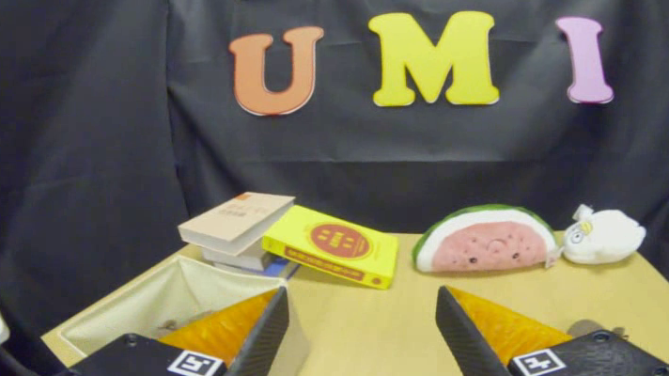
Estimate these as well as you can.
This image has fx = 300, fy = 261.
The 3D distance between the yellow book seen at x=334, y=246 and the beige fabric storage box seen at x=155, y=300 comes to 36.2 cm.
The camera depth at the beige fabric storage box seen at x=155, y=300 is 36.2 cm.
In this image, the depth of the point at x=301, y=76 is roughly 86.1 cm.
